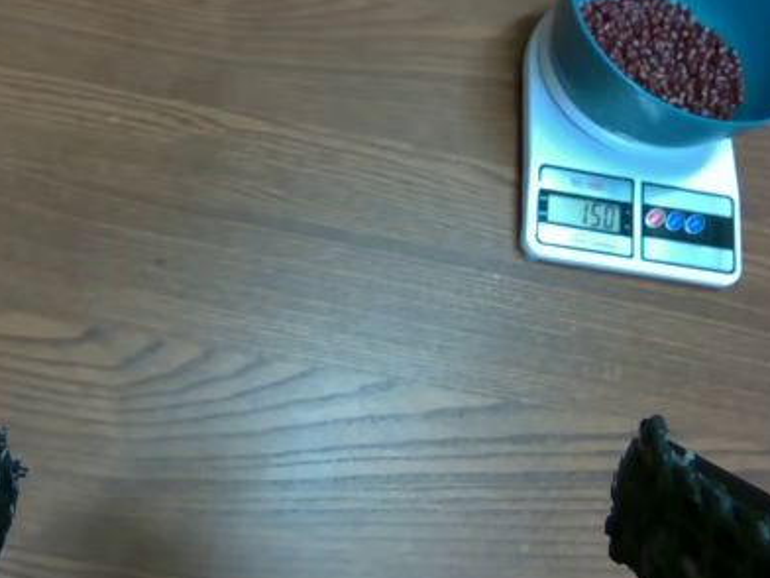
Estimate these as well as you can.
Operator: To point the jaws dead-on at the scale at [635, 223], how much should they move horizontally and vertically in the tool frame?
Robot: Right 207 mm, down 106 mm.
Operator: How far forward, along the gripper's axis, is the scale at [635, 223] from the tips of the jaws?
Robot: 318 mm.
